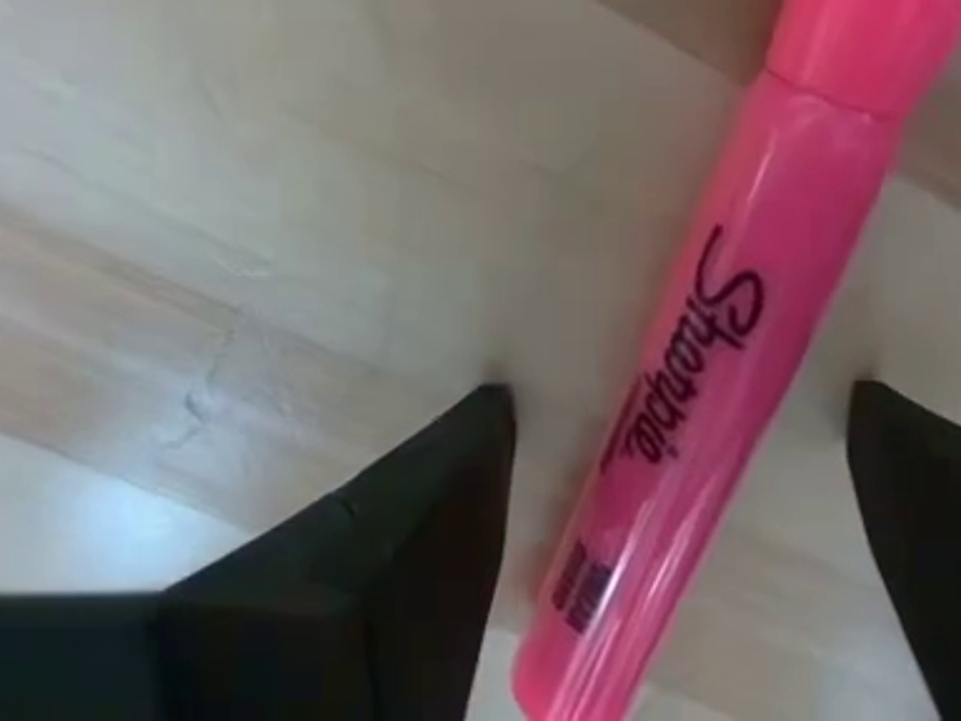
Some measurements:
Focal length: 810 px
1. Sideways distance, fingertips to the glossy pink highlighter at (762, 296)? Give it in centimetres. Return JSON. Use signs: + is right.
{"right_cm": 0.6}
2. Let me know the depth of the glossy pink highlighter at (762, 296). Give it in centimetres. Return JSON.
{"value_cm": 8.4}
